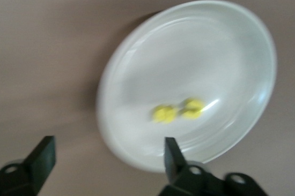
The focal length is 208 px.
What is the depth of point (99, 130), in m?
0.24
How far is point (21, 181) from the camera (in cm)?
9.9
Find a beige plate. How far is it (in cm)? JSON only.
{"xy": [129, 72], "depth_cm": 21.1}
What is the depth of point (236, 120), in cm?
25.9
